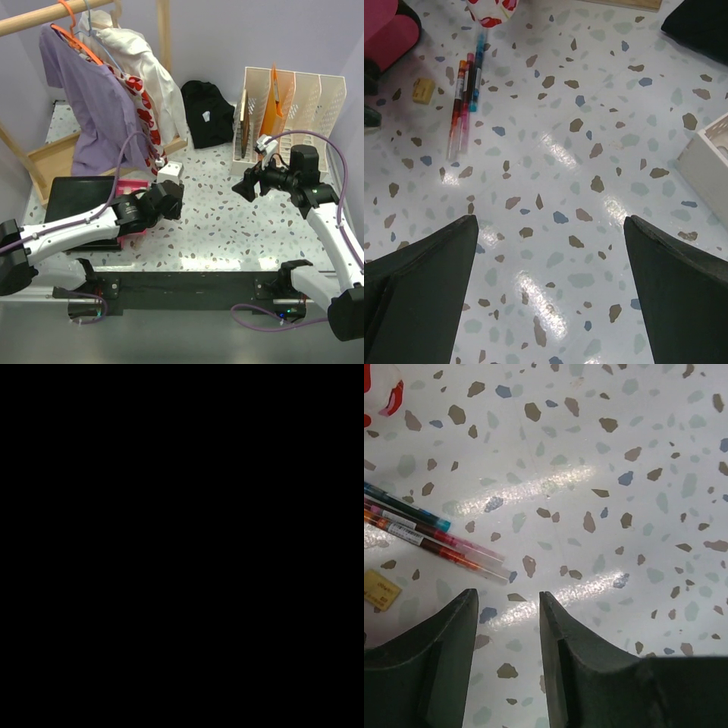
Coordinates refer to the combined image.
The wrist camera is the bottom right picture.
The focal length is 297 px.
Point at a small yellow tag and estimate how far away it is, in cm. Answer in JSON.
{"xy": [377, 588], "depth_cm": 24.8}
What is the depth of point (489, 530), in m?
0.275
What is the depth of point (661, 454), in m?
0.302
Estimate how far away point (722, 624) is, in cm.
31.1
